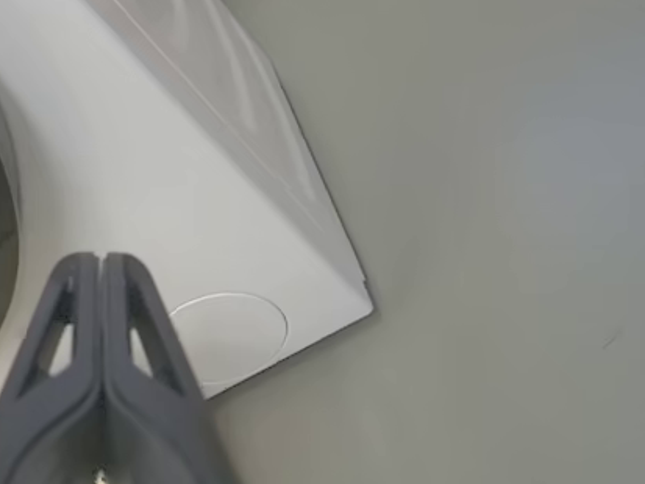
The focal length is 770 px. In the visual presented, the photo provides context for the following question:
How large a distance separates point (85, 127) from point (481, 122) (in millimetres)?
393

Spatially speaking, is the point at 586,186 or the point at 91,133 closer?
the point at 91,133

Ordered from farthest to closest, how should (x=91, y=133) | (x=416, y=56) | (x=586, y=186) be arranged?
(x=416, y=56) > (x=586, y=186) > (x=91, y=133)

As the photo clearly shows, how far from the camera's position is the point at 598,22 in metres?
0.74

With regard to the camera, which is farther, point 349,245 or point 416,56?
point 416,56

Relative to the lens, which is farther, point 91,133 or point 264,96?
point 264,96

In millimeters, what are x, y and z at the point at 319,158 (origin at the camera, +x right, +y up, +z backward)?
(-3, 85, -820)

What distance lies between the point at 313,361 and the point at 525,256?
0.585 feet

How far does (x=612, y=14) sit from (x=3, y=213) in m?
0.55

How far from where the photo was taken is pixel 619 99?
67.8 cm

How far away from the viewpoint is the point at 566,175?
0.66 m

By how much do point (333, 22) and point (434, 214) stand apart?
0.35 m

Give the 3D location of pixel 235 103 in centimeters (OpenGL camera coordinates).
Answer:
(-6.4, 10.6, -59.9)

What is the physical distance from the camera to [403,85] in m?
0.82

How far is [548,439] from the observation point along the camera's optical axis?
549mm

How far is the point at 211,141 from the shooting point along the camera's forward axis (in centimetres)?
49.1

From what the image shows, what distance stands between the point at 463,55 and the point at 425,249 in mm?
225

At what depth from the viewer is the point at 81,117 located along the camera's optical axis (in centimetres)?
45.2

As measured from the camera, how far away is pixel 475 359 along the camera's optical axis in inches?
23.81

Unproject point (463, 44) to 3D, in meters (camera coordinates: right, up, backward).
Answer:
(0.134, 0.195, -0.814)

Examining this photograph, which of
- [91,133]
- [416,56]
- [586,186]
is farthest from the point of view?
[416,56]

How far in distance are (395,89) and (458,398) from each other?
34.9cm

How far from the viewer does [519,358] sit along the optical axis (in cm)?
59.1
